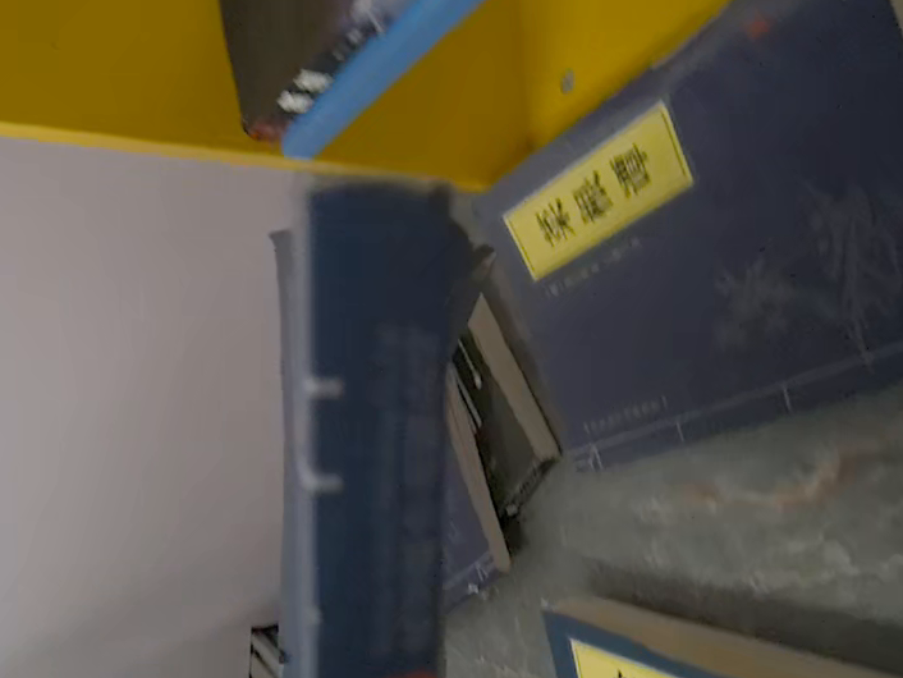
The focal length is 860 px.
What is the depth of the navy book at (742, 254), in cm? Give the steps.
True size ≈ 12.7 cm
Opposite edges: (674, 53), (795, 408)
Size in pixels = √((795 - 674)² + (408 - 53)²) = 375 px
Distance = focal length × true size / size in pixels = 860 × 12.7 / 375 = 29.1 cm
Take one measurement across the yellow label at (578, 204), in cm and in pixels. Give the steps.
True size ≈ 8.3 cm
Opposite edges: (517, 243), (678, 142)
Size in pixels = √((678 - 517)² + (243 - 142)²) = 190 px
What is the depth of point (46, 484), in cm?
71.2
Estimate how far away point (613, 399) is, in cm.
37.6
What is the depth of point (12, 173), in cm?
66.2
